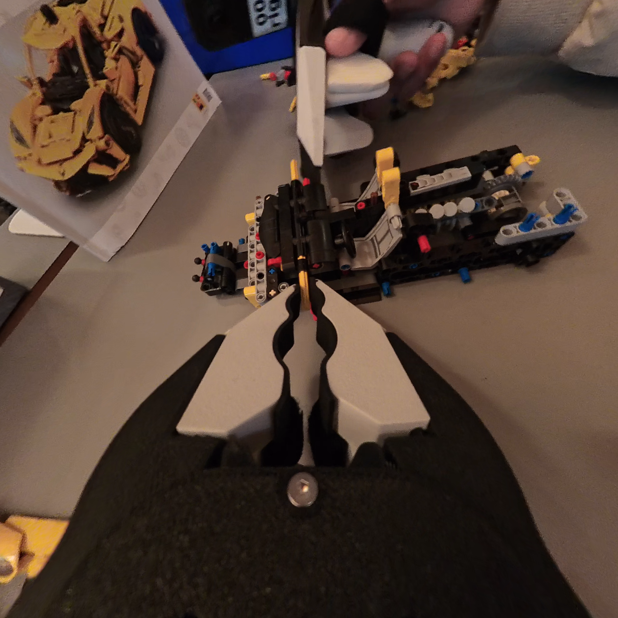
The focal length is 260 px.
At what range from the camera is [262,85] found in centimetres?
34.9

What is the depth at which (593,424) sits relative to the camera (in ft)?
0.394

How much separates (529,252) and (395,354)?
0.124 m

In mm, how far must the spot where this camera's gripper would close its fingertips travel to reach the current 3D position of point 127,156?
248

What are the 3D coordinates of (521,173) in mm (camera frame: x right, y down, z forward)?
(125, -80, 153)

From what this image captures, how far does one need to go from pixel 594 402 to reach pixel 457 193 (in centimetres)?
12.8

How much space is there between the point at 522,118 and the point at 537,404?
23.0 centimetres

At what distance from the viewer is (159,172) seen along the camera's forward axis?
28.7cm

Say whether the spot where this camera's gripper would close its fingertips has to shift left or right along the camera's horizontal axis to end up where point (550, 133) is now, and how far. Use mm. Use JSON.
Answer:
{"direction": "right", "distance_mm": 186}

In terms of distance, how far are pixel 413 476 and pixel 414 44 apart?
260 mm

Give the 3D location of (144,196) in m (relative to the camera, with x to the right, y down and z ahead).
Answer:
(-0.174, -0.119, 0.274)

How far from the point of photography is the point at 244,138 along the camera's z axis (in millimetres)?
301

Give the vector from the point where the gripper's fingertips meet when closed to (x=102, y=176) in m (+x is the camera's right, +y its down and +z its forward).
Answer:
(-0.190, -0.107, 0.086)

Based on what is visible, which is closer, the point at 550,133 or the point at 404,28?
the point at 404,28

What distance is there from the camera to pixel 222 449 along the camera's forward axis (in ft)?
0.199

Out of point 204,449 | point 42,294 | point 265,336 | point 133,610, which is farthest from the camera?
point 42,294

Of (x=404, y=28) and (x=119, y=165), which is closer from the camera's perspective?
(x=404, y=28)

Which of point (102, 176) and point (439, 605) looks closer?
point (439, 605)

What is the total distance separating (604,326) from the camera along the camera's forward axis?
0.446ft

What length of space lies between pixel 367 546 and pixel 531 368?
14.2cm

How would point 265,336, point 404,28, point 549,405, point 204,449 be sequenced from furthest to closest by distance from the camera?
point 404,28 → point 549,405 → point 265,336 → point 204,449

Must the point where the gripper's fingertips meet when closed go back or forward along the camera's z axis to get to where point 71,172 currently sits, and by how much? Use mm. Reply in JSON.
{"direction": "forward", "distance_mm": 65}

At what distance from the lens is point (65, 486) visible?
166mm

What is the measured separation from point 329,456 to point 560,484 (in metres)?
0.103

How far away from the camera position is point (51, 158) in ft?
0.676

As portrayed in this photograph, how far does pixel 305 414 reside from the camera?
15.2cm

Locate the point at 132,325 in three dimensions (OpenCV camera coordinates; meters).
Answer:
(-0.145, 0.014, 0.214)
